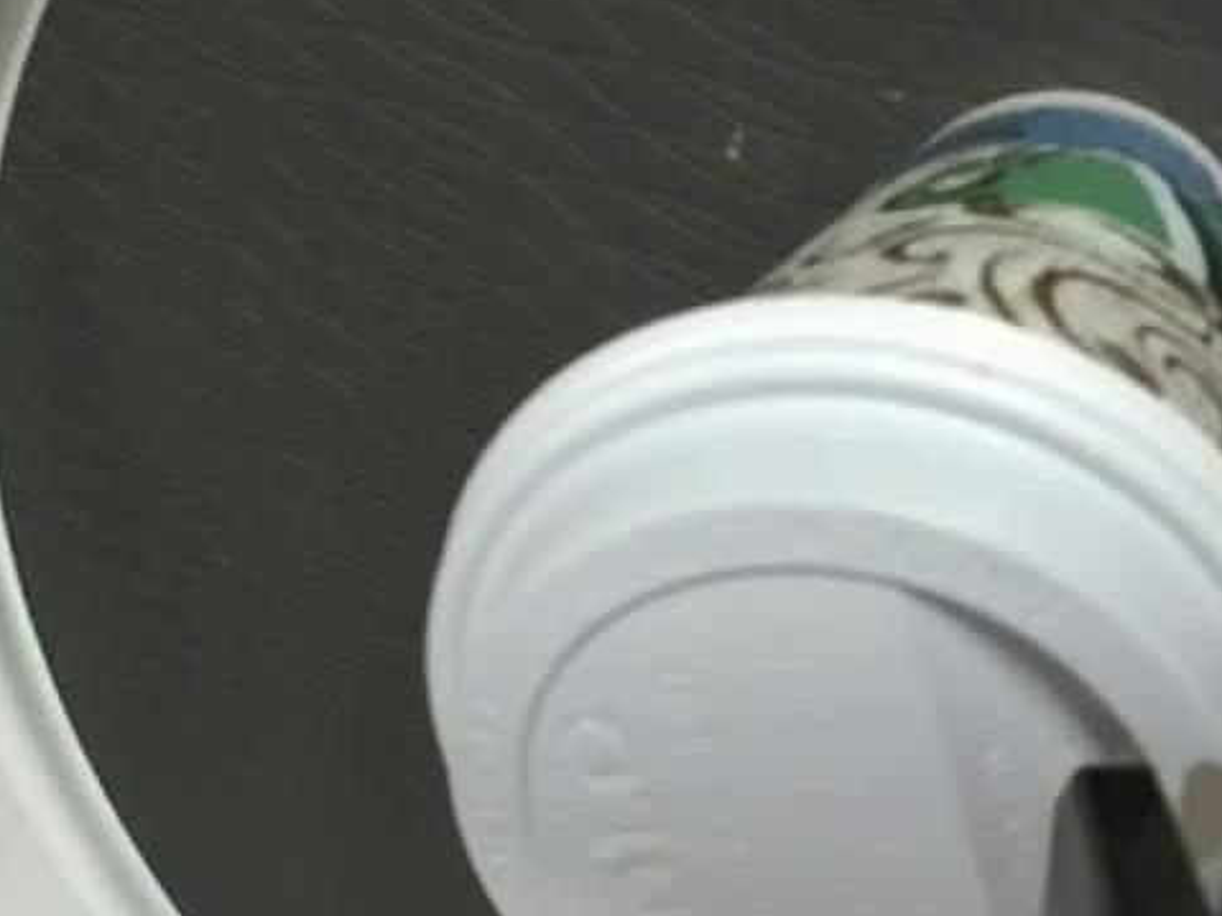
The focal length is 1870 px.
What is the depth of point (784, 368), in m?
0.160
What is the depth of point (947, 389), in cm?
15.9
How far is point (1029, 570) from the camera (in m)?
0.159
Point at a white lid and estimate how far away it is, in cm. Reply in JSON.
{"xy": [863, 570], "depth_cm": 16.2}
